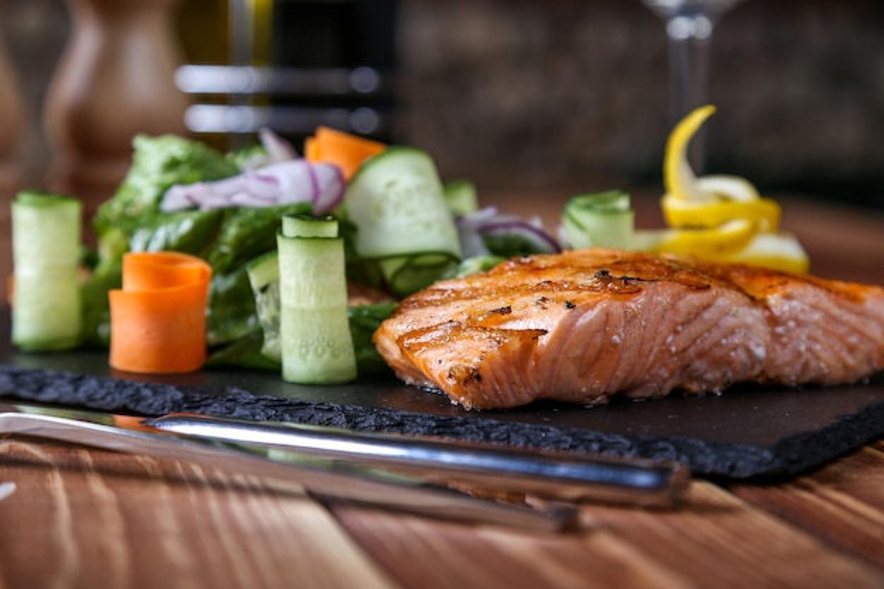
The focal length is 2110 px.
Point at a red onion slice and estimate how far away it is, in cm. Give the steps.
Pixel: (264, 188)
Edge pixels: (163, 198), (343, 181)
Size in the image = sqrt((343 - 163)^2 + (198 - 181)^2) = 181 px
Physical size ≈ 5.0 cm
Distance from the camera = focal length * physical size / size in the image = 2110 * 5.0 / 181 = 58.3 cm
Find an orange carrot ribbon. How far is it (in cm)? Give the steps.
Pixel: (160, 314)
Edge pixels: (148, 372), (171, 252)
Size in the image = sqrt((171 - 148)^2 + (372 - 252)^2) = 122 px
Physical size ≈ 3.2 cm
Distance from the camera = focal length * physical size / size in the image = 2110 * 3.2 / 122 = 55.3 cm
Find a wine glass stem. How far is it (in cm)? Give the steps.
Pixel: (689, 74)
Edge pixels: (688, 16), (695, 171)
Size in the image = sqrt((695 - 688)^2 + (171 - 16)^2) = 155 px
Physical size ≈ 6.7 cm
Distance from the camera = focal length * physical size / size in the image = 2110 * 6.7 / 155 = 91.2 cm
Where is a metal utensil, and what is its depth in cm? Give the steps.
Pixel: (455, 461)
Edge pixels: (146, 423), (684, 490)
Size in the image = sqrt((684 - 146)^2 + (490 - 423)^2) = 542 px
Physical size ≈ 11.1 cm
Distance from the camera = focal length * physical size / size in the image = 2110 * 11.1 / 542 = 43.2 cm
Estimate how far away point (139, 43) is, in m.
0.98
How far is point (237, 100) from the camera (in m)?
1.27
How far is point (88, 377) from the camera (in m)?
0.55
